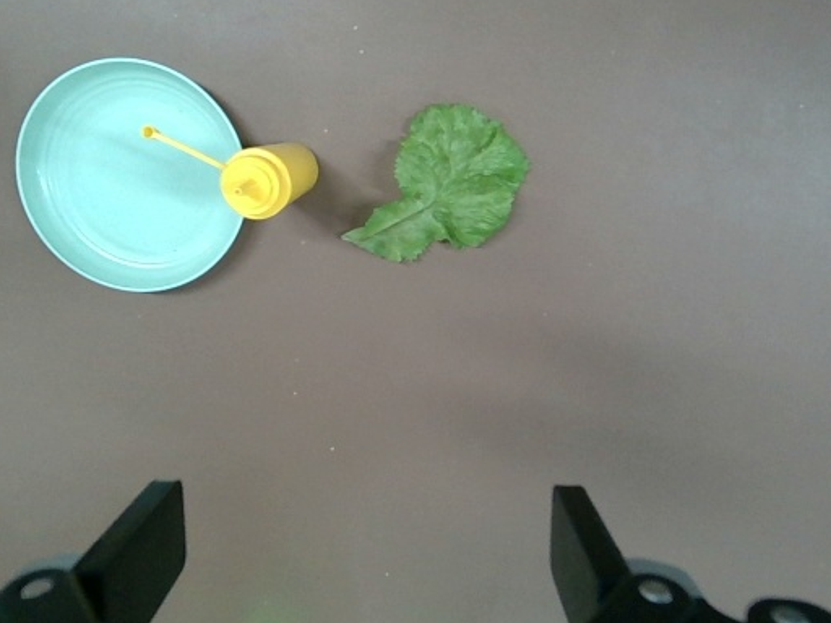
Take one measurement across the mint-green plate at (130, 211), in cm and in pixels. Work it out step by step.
Real span: about 19.7 cm
Edge pixels: (129, 59), (129, 289)
Span in pixels = 289 - 59 = 230 px
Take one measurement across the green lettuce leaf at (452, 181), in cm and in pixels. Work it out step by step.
Real span: about 14.5 cm
Edge pixels: (405, 260), (490, 118)
Span in pixels = sqrt((490 - 405)^2 + (260 - 118)^2) = 165 px
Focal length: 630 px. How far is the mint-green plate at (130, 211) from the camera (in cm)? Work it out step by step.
Depth = focal length * real span / span in pixels = 630 * 19.7 / 230 = 54.0 cm
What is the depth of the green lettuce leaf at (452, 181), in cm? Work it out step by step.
Depth = focal length * real span / span in pixels = 630 * 14.5 / 165 = 55.4 cm
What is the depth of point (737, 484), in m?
0.622
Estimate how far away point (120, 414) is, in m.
0.609
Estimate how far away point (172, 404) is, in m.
0.606
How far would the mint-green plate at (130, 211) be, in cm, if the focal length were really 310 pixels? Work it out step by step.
Depth = focal length * real span / span in pixels = 310 * 19.7 / 230 = 26.6 cm
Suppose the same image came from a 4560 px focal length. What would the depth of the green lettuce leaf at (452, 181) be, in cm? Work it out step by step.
Depth = focal length * real span / span in pixels = 4560 * 14.5 / 165 = 400.7 cm
